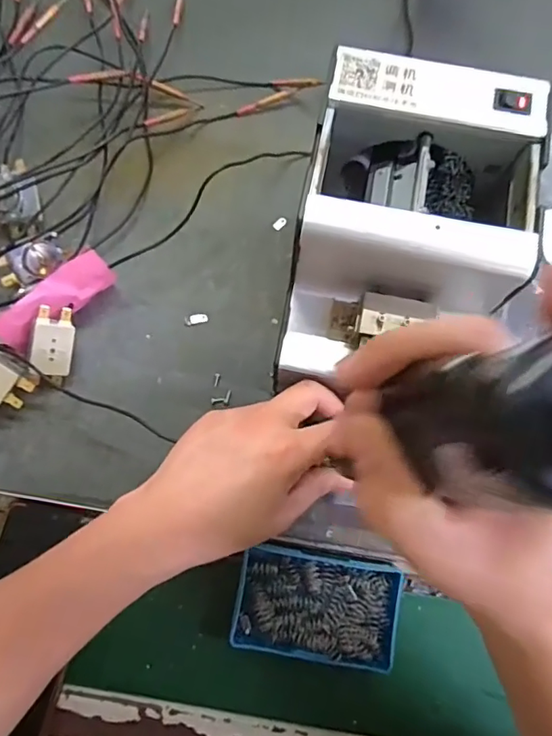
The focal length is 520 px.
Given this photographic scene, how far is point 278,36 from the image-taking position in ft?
1.969

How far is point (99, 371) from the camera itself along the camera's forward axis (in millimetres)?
393

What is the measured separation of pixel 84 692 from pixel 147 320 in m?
0.277

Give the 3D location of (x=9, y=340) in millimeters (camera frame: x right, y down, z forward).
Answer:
(-191, -20, 369)

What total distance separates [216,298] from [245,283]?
2.6 centimetres

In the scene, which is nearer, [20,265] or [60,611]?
[60,611]

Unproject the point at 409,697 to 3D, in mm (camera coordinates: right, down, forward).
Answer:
(96, 238, 372)

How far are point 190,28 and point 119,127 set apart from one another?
290 millimetres

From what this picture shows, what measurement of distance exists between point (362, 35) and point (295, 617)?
1.921 ft

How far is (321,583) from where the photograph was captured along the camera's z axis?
0.374m

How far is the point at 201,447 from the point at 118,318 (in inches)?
6.30

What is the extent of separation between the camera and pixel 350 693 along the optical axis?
0.375 metres

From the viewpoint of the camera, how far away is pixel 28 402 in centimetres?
38.4

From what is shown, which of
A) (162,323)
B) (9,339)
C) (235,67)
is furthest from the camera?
(235,67)

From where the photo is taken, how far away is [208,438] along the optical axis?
0.988 feet

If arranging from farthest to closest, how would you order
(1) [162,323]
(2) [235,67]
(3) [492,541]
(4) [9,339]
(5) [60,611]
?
(2) [235,67]
(1) [162,323]
(4) [9,339]
(5) [60,611]
(3) [492,541]

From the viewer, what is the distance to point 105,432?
38.5 centimetres

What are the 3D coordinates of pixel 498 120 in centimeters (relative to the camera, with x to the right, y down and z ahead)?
(12.4, -13.8, 28.8)

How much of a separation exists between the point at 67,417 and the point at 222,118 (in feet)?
0.934

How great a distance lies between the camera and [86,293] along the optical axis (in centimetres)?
38.3

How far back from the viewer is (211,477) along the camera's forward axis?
28.2cm
